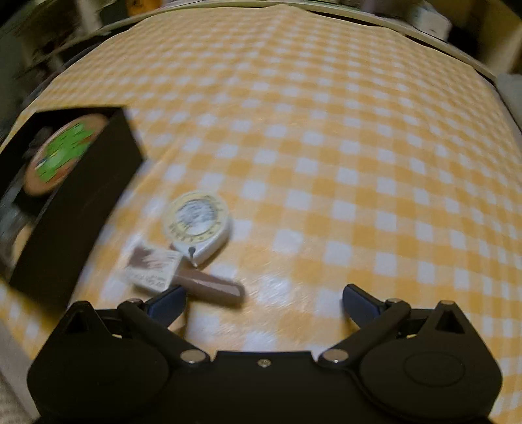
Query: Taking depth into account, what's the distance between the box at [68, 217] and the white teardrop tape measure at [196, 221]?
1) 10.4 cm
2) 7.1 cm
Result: 1
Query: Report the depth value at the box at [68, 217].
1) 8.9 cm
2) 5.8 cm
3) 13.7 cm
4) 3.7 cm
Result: 3
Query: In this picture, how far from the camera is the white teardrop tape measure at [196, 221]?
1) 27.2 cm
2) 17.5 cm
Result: 2
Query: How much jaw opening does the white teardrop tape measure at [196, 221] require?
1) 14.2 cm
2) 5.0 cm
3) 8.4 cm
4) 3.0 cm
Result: 2
